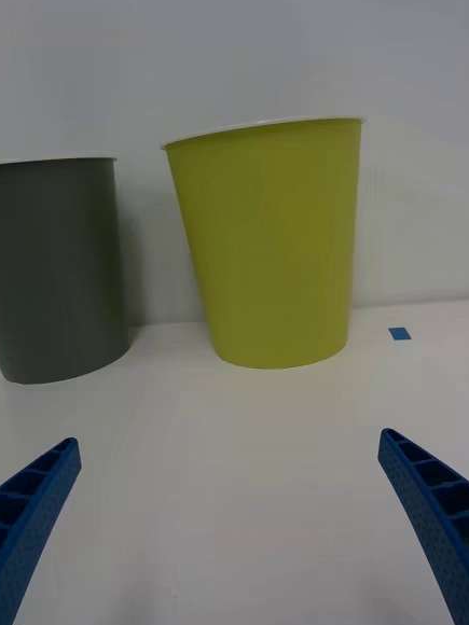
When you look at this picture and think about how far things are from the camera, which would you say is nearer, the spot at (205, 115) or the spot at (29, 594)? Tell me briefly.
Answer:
It looks like the spot at (29, 594) is nearer.
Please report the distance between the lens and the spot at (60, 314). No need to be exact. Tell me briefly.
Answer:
Looks like 45 cm.
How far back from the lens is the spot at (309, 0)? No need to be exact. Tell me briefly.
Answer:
Estimated at 48 cm.
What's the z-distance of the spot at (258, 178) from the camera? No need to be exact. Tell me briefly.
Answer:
It's 37 cm away.
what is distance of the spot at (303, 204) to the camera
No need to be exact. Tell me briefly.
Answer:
Somewhere near 38 cm.
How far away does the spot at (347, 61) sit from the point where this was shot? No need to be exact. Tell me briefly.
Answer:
About 49 cm.
